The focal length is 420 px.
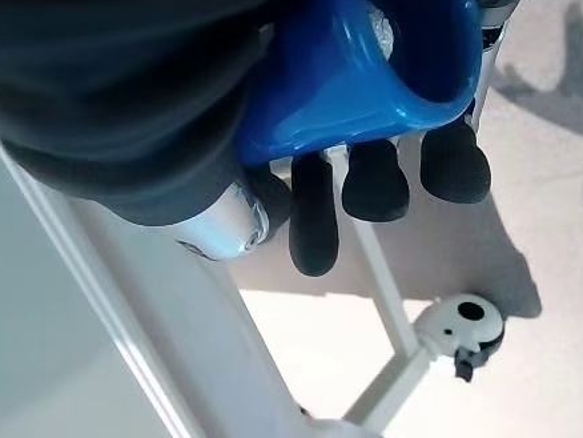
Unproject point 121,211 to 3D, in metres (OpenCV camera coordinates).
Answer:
(-0.032, -0.001, 0.082)

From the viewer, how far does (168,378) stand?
0.184m

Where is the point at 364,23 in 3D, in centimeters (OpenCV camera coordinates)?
(1.1, -3.0, 6.3)

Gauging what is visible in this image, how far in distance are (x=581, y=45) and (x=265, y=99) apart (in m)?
0.499

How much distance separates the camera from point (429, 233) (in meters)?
0.643

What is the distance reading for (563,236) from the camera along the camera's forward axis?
1.714ft

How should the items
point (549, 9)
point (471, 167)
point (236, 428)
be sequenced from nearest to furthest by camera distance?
point (471, 167)
point (236, 428)
point (549, 9)

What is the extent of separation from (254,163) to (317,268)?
45 millimetres

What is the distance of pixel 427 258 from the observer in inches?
26.18

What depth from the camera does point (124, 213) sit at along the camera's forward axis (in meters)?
0.084

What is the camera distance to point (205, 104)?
0.061 meters

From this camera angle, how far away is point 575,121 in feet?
1.523

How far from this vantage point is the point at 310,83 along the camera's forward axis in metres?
0.074

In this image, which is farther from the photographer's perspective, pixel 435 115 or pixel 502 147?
pixel 502 147

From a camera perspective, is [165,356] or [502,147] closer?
[165,356]

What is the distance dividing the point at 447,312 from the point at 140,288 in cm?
56.0

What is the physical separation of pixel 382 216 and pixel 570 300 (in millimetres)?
547
